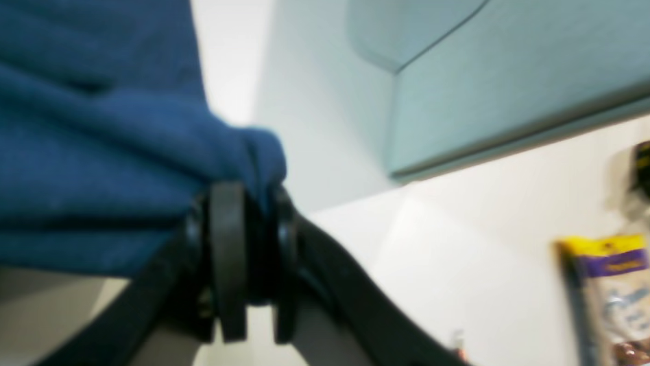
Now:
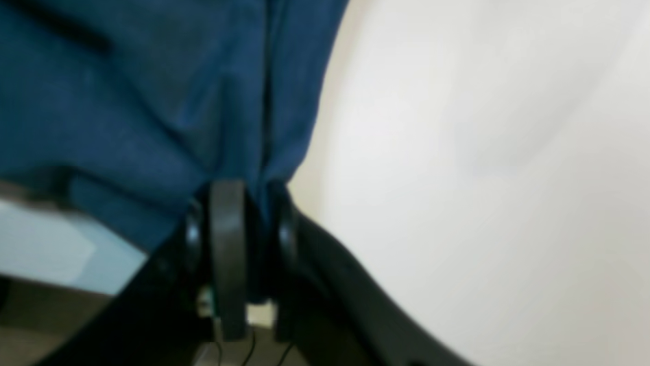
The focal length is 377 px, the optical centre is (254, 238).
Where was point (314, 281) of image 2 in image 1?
on the gripper
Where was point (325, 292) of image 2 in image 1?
on the gripper
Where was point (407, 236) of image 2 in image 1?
out of view
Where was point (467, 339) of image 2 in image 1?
out of view
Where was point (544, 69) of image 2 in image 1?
out of view
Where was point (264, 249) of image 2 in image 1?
on the gripper
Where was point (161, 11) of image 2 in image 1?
out of view
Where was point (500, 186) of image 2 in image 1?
out of view
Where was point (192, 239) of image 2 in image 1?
on the gripper
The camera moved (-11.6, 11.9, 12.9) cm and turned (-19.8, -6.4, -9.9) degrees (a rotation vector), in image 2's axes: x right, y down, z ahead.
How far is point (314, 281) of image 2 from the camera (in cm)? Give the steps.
Match in image 1: it moves with the camera, so can't triangulate
Depth by eye ~ 8.0 cm
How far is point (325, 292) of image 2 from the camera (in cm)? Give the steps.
Match in image 1: it moves with the camera, so can't triangulate
Depth by eye ~ 7.6 cm
